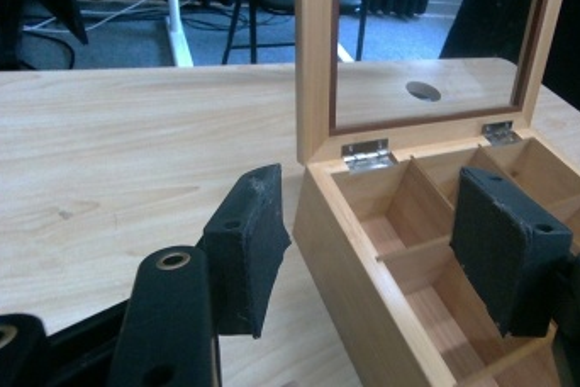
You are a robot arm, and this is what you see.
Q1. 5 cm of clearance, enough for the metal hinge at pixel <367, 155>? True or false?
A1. true

